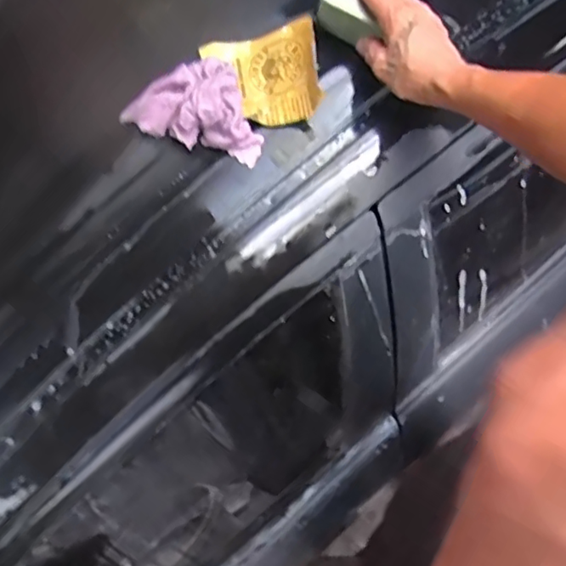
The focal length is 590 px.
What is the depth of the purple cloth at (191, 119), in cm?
63.0
